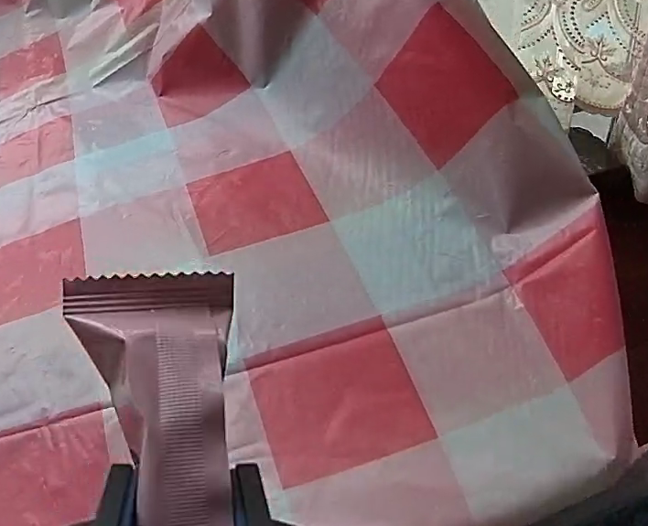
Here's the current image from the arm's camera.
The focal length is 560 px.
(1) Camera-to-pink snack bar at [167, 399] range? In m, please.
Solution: 0.104 metres
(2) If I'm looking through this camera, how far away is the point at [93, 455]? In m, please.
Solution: 0.182 metres
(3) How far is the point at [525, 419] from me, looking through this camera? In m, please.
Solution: 0.188 metres
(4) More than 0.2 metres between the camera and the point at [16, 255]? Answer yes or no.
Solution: yes
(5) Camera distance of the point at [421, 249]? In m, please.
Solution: 0.240 metres
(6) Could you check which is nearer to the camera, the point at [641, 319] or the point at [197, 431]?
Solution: the point at [197, 431]
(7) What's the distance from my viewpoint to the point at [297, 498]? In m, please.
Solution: 0.171 metres
